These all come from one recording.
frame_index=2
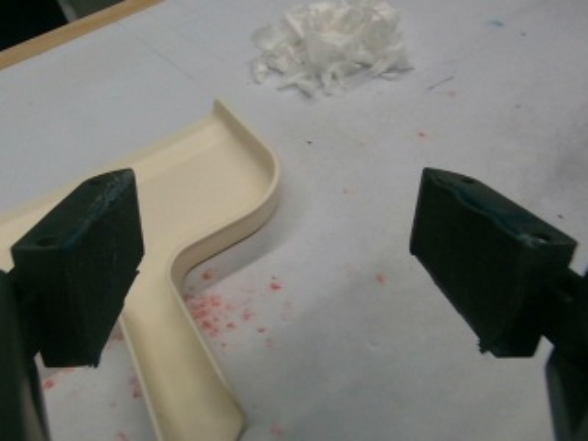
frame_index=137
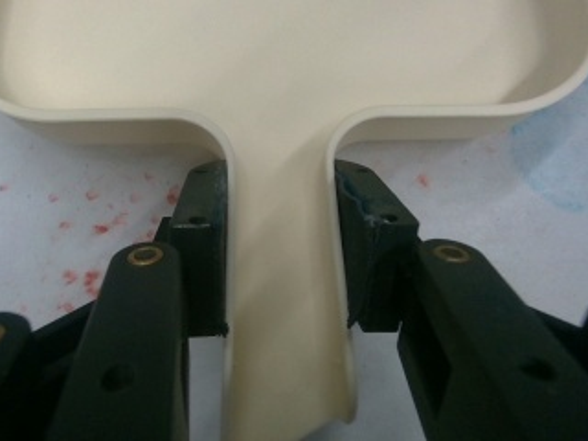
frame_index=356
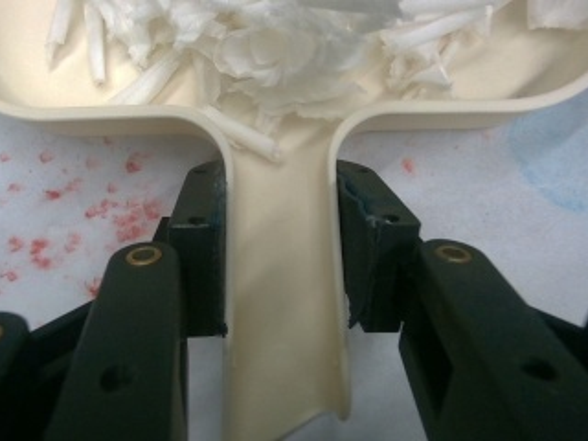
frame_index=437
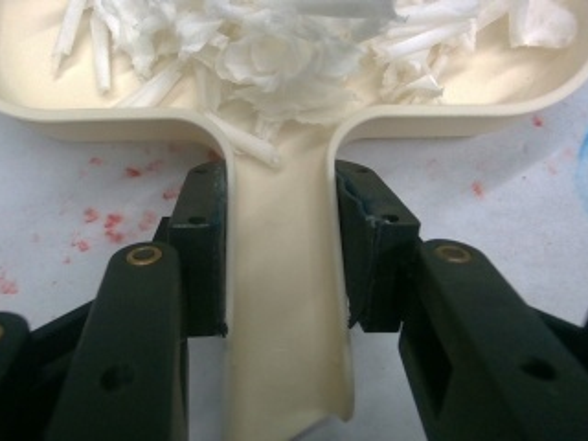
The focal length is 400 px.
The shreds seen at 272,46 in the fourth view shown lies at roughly 88 mm from the camera.
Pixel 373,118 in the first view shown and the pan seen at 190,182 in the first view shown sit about 115 mm from each other.
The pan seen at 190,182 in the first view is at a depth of 224 mm.
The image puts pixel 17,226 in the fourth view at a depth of 109 mm.
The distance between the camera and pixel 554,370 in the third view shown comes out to 51 mm.
